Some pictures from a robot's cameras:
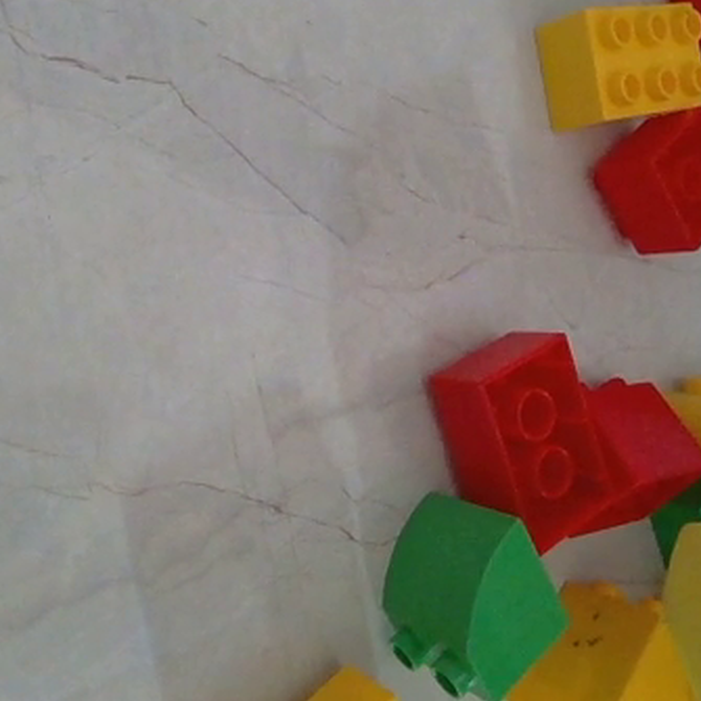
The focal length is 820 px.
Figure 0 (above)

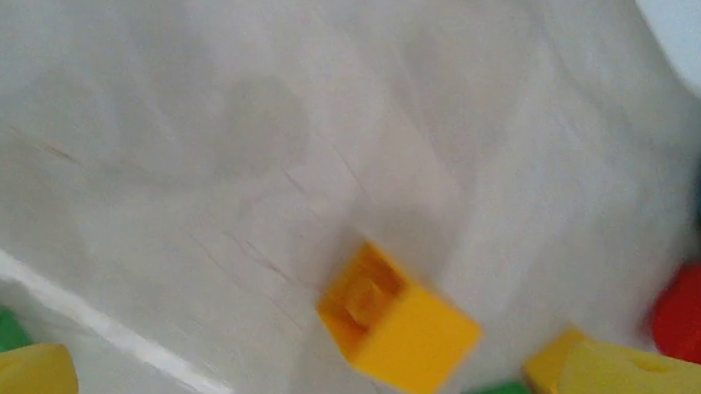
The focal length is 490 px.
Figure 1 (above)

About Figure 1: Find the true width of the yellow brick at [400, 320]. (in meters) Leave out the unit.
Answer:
0.031
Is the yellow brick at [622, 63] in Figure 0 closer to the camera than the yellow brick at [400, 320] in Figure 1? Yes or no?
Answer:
No
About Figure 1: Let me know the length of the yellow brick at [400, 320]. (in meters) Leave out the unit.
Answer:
0.049
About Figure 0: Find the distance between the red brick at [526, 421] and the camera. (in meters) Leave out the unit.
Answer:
0.210
